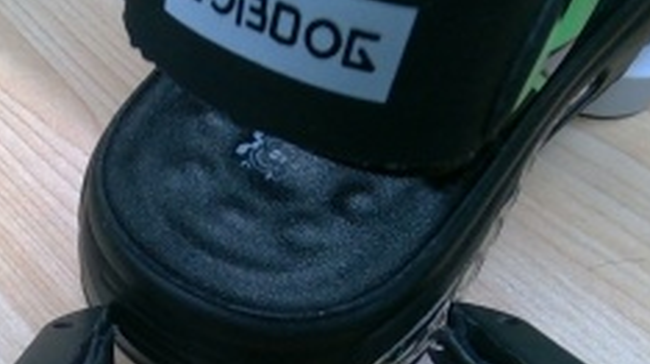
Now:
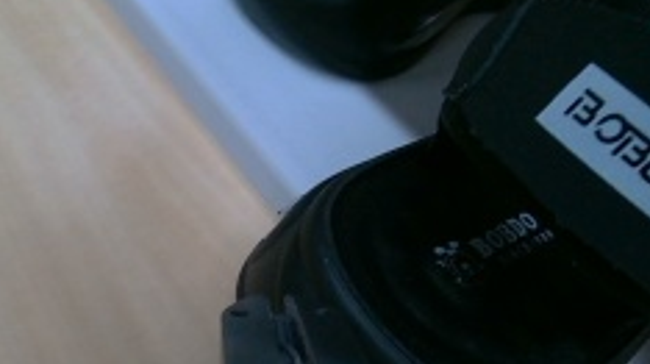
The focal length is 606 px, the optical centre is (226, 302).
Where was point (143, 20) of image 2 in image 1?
out of view
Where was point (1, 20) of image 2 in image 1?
out of view
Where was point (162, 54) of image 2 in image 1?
out of view
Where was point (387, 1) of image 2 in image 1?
out of view
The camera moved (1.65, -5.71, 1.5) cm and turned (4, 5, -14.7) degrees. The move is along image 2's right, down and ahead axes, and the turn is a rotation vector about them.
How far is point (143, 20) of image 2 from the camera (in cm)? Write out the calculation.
Match in image 1: out of view, so can't triangulate
Depth by eye: about 19.0 cm
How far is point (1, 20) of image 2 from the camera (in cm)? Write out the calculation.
Match in image 1: out of view, so can't triangulate
Depth by eye: about 18.4 cm
